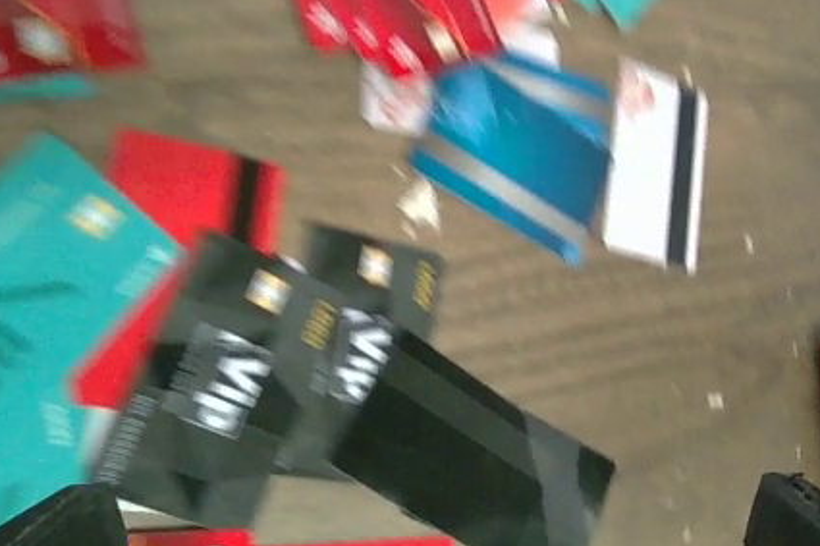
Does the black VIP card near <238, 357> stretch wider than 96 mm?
No
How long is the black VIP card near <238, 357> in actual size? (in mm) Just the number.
86
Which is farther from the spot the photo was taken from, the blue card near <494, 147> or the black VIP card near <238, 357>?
blue card
